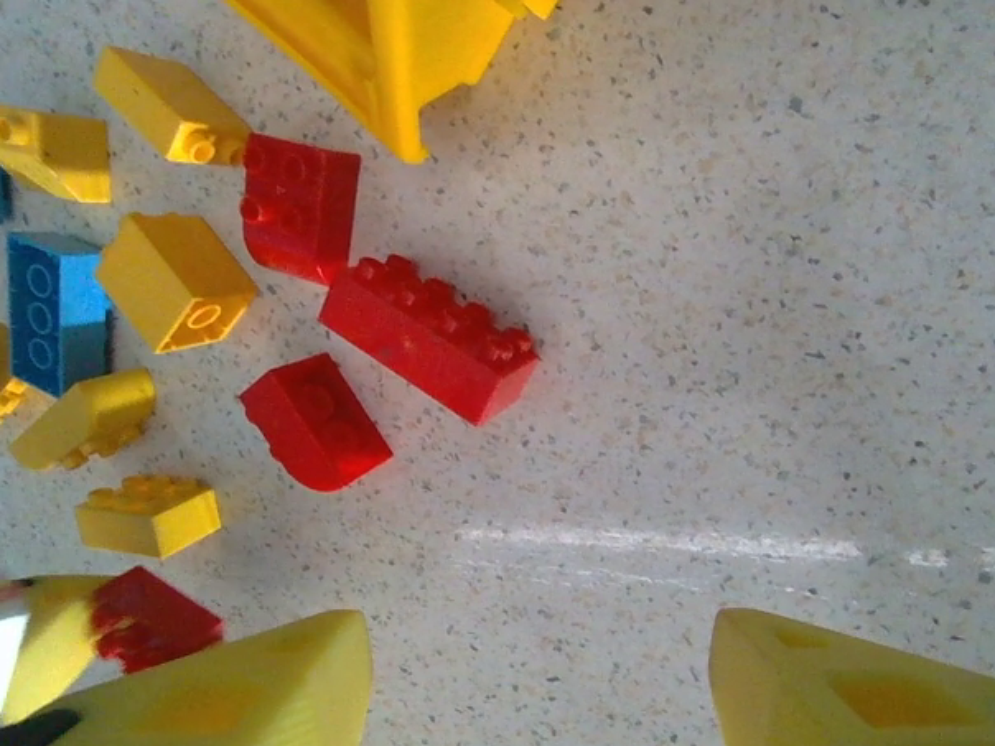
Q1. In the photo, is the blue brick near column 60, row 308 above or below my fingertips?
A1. above

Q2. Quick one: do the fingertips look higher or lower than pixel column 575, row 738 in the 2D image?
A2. higher

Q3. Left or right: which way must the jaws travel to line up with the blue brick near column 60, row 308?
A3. left

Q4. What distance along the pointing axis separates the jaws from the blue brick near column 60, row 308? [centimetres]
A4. 17.9 cm

